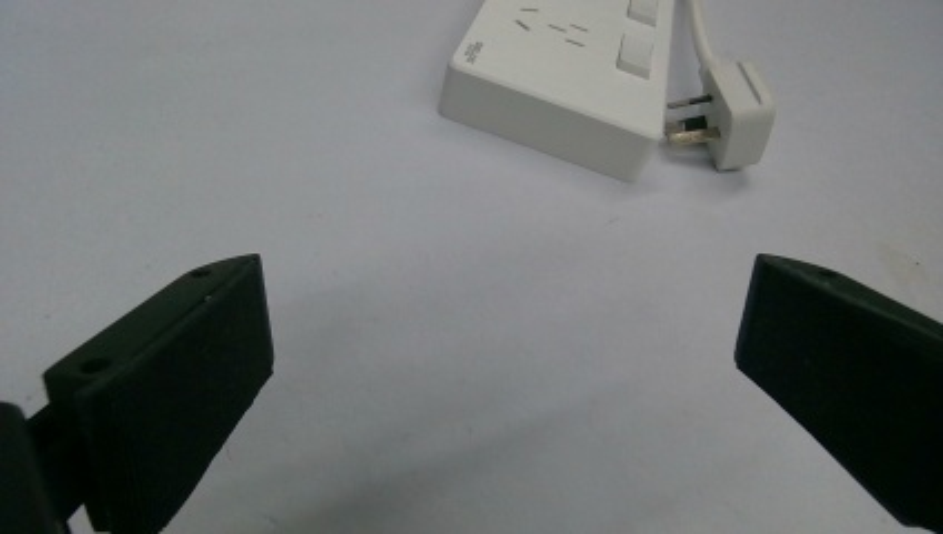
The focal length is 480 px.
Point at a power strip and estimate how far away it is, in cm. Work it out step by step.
Location: (559, 65)
Endpoints: (447, 74), (664, 91)
Apparent size = √((664 − 447)² + (91 − 74)²) = 218 px
Physical size ≈ 8.9 cm
Depth = focal length × physical size / apparent size = 480 × 8.9 / 218 = 19.6 cm
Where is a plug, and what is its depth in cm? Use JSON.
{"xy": [732, 127], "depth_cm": 19.0}
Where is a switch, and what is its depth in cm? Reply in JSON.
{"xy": [632, 61], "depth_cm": 20.1}
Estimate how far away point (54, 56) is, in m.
0.18
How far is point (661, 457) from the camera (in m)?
0.14
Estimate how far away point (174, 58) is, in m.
0.19
